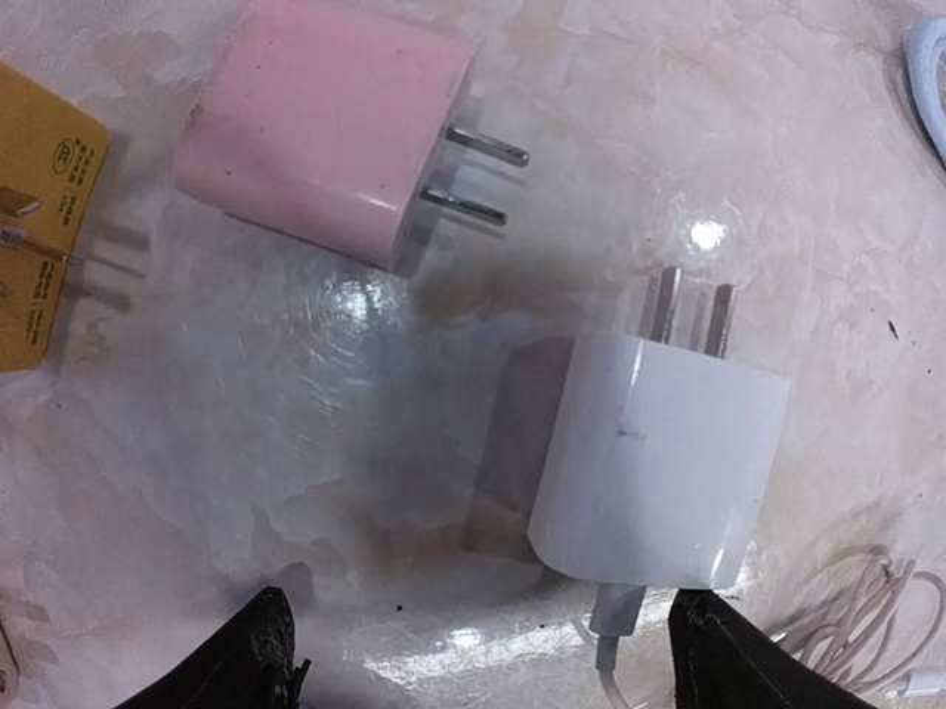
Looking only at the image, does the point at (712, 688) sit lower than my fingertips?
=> Yes.
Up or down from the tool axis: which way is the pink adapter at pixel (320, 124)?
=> Shift up.
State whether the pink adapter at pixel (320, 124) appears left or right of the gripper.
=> Left, I think.
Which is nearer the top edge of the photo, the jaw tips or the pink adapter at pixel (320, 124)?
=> The pink adapter at pixel (320, 124) is nearer the top of the photo than the jaw tips.
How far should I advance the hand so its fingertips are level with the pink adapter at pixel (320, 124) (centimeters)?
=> It's 2.0 cm.
